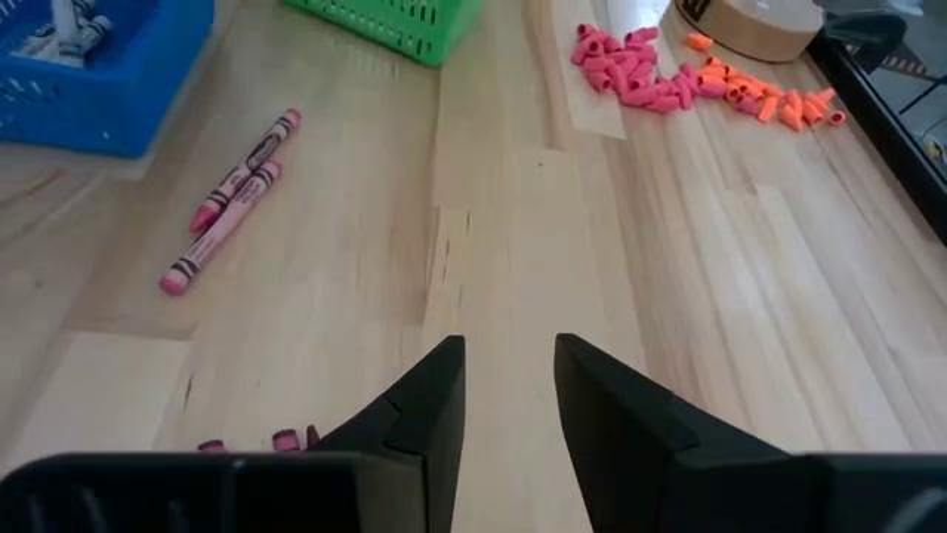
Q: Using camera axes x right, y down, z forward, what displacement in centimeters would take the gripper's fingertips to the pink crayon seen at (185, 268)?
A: (-13.0, -1.9, 9.0)
